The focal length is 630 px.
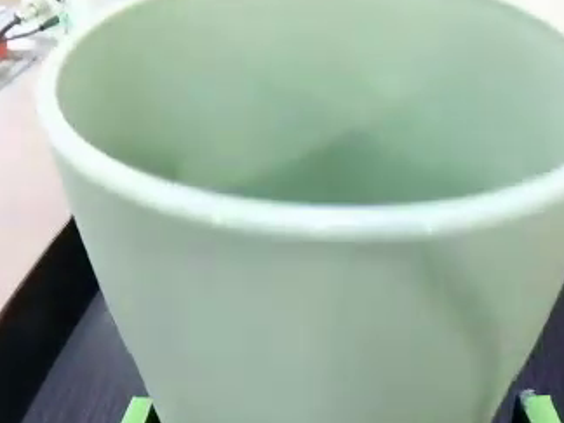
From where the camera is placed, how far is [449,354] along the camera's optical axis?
67 mm

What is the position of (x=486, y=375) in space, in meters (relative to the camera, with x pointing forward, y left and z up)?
(0.075, -0.026, -0.021)

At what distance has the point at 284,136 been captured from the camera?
122mm

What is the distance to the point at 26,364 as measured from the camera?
238 millimetres

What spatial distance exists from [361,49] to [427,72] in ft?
0.042

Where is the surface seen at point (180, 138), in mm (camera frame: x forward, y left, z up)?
(111, 18, 13)

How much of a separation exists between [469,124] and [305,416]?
62 millimetres

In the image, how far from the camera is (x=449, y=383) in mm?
71

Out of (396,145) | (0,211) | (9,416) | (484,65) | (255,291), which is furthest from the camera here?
(0,211)

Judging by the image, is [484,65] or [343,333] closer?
[343,333]

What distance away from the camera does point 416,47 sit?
4.26 inches

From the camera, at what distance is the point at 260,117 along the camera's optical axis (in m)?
0.119

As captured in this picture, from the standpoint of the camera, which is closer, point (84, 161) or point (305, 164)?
point (84, 161)

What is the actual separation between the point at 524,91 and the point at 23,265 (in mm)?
275

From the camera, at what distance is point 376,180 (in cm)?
12.6

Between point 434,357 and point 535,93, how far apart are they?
49 millimetres

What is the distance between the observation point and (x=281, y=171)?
0.414 ft

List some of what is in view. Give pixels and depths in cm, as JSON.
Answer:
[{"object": "cup", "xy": [328, 234], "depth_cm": 5.3}]
